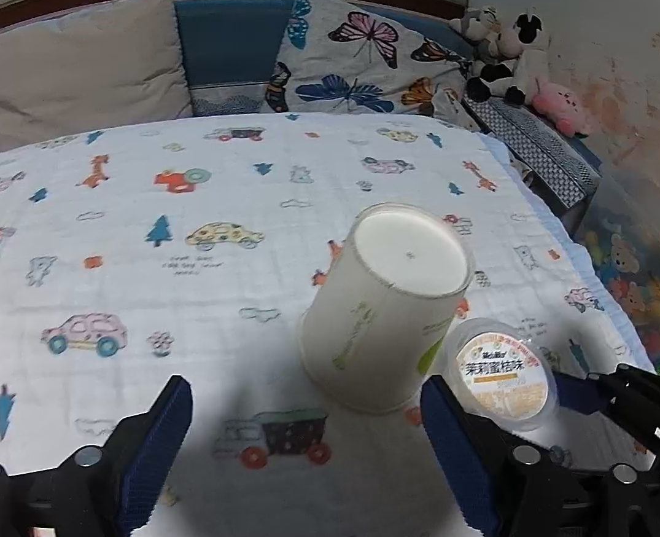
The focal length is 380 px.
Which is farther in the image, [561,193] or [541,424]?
[561,193]

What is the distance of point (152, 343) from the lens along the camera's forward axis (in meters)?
0.18

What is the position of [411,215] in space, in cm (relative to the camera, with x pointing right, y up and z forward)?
(3.6, 2.3, 16.1)

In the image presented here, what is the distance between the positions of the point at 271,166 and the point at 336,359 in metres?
0.20

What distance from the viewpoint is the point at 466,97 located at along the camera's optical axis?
1.11m

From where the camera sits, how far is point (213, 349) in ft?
0.62

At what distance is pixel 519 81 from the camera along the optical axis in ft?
3.20

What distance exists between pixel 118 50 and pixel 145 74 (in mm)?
99

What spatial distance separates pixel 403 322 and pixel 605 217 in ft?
2.80

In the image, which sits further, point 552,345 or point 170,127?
point 170,127

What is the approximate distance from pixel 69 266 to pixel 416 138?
1.197 feet

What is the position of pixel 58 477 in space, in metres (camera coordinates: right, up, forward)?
(-0.059, -0.046, 0.058)

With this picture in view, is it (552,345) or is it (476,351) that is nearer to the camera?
(476,351)

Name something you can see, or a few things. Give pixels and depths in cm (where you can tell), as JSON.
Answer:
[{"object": "counter", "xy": [121, 209], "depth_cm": 25.0}, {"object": "paper cup", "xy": [385, 314], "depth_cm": 13.9}, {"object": "clear plastic tub", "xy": [504, 375]}]

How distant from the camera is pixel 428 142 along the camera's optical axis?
0.41 metres

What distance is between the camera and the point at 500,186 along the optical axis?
14.61 inches

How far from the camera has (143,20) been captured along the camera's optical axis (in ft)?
2.27

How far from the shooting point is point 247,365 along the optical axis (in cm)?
18.8
